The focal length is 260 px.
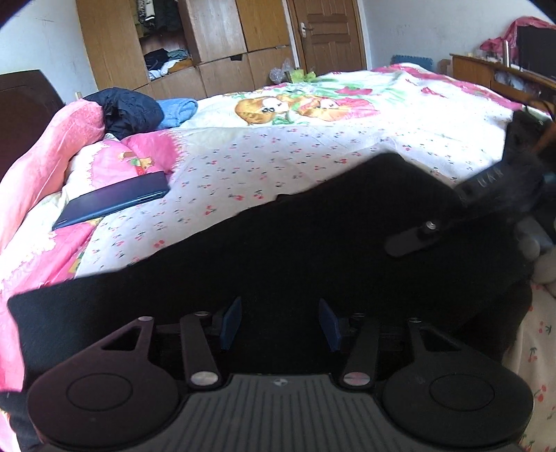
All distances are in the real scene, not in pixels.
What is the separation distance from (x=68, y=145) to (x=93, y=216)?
267mm

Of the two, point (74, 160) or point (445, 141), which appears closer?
point (445, 141)

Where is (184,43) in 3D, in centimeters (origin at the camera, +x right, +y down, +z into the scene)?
(-83.8, -174.4, 166.4)

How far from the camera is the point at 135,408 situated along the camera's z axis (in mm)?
44

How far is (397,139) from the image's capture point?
33.8 cm

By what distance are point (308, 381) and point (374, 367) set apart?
0.063 feet

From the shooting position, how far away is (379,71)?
1.06m

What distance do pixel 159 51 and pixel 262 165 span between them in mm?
2335

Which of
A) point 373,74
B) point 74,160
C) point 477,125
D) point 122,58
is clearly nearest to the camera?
point 477,125

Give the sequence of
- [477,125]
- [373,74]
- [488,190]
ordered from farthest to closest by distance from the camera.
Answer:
1. [373,74]
2. [477,125]
3. [488,190]

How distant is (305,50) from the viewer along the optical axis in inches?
87.96

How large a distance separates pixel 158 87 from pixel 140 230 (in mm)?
2008

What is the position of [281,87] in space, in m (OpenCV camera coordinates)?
(0.009, -0.690, 1.012)

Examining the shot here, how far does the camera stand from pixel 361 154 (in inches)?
13.08

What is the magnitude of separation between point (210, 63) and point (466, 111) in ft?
6.27

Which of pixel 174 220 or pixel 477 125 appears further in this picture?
pixel 477 125

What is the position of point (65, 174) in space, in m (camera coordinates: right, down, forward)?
(-0.549, -0.171, 0.478)

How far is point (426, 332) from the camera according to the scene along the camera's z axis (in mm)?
79

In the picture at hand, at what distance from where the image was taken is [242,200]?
302mm

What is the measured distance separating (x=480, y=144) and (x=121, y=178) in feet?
2.40

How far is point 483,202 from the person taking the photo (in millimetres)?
118

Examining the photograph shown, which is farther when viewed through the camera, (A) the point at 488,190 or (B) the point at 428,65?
(B) the point at 428,65

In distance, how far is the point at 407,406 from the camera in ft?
0.15
